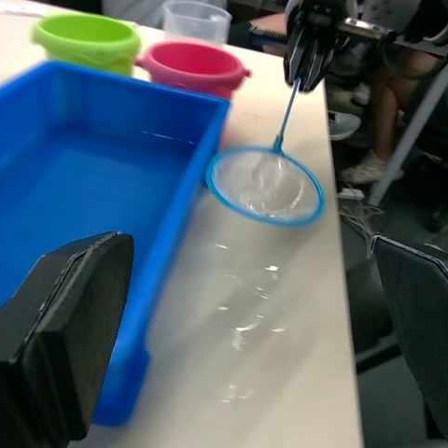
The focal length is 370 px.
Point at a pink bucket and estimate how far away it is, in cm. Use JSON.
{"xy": [209, 64], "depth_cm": 47.1}
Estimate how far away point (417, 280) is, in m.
0.08
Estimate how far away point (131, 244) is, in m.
0.10
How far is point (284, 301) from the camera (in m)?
0.28
